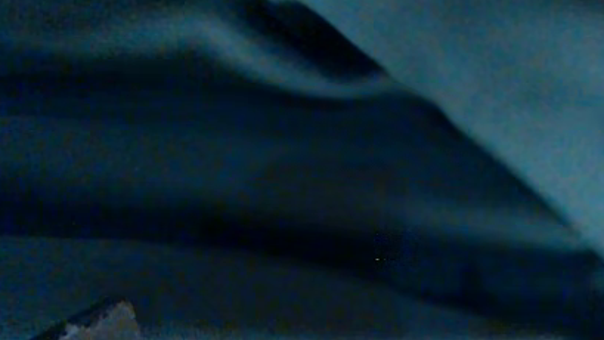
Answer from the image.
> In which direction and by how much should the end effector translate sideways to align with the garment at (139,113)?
left by 9.5 cm
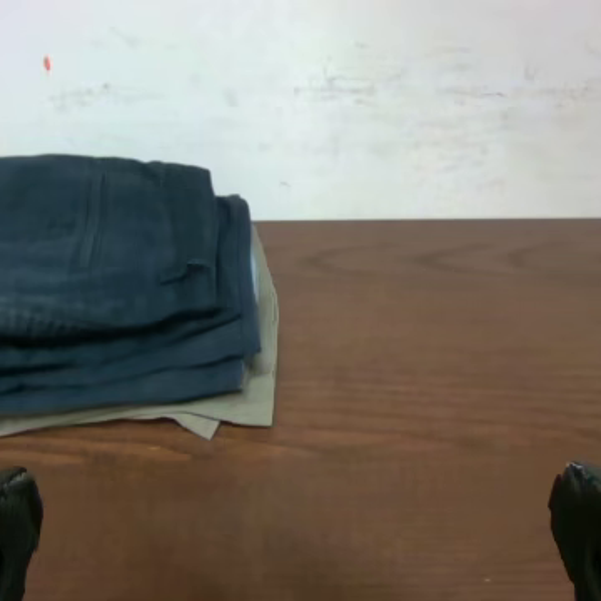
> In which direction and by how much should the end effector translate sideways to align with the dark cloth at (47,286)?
left by 15.7 cm
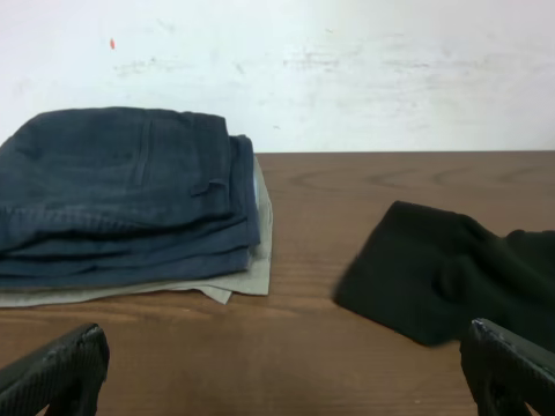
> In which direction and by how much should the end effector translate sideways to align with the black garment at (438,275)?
right by 14.4 cm
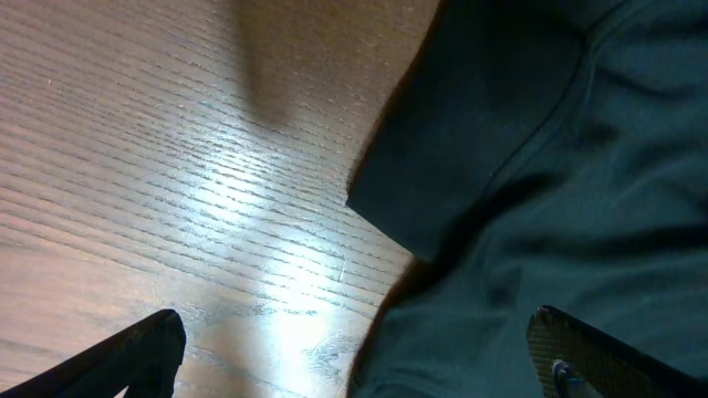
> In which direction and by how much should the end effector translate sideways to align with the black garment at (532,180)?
right by 9.2 cm
